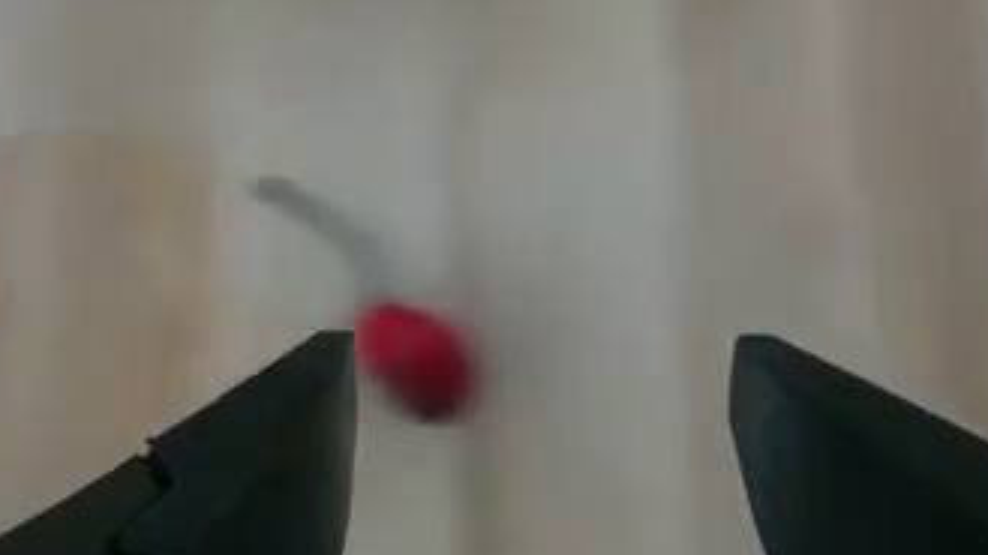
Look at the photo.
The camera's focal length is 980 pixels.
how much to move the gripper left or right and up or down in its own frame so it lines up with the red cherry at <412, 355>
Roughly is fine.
left 18 millimetres / down 27 millimetres
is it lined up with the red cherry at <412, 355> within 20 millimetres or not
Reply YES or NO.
NO
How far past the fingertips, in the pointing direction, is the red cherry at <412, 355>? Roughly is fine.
53 millimetres
